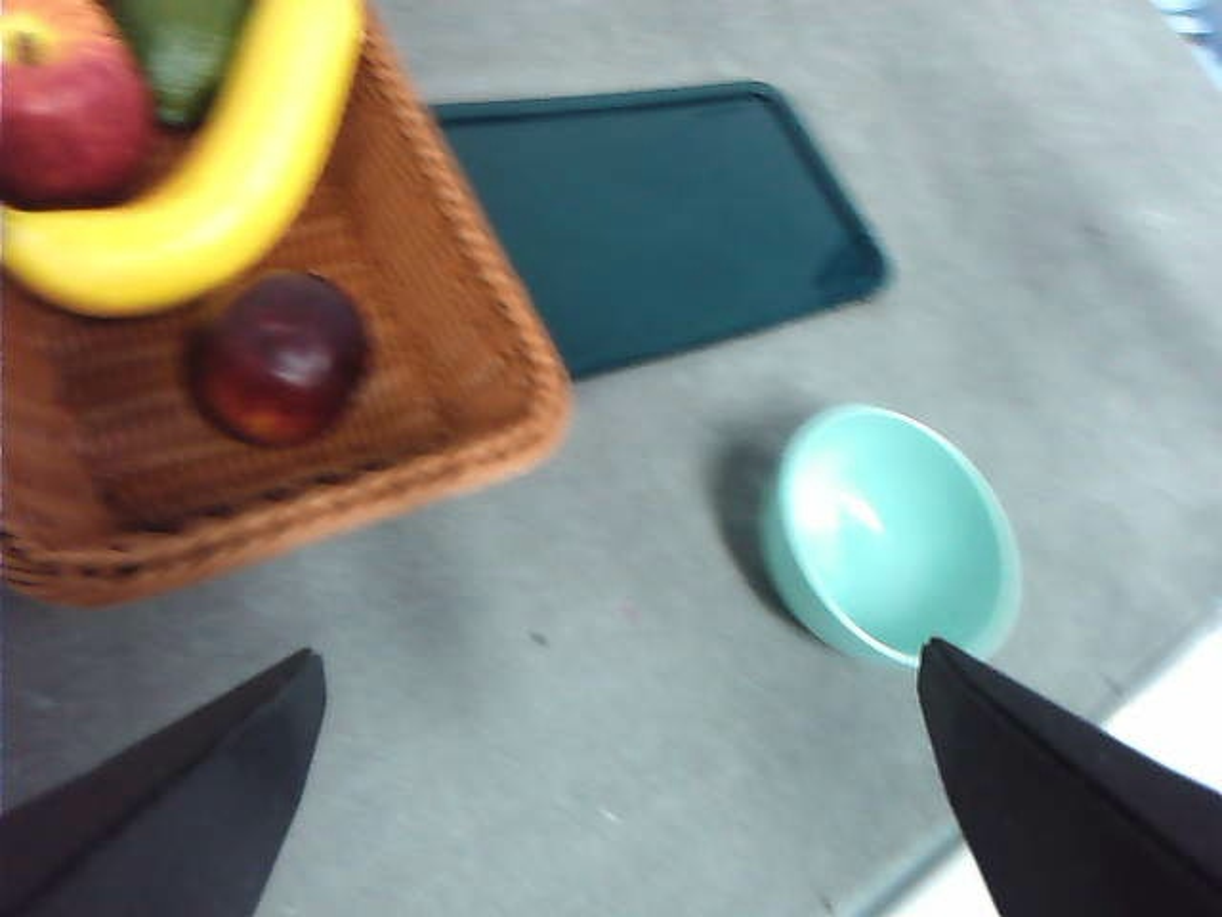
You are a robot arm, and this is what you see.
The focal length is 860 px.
[request] Determine whether the plum at (x=279, y=356) is narrower than 40 millimeters. Write 1 for yes and 0 for no.
[reply] 0
[request] Say the depth of the banana at (x=193, y=182). In millimeters, please. Just the number.
[reply] 326
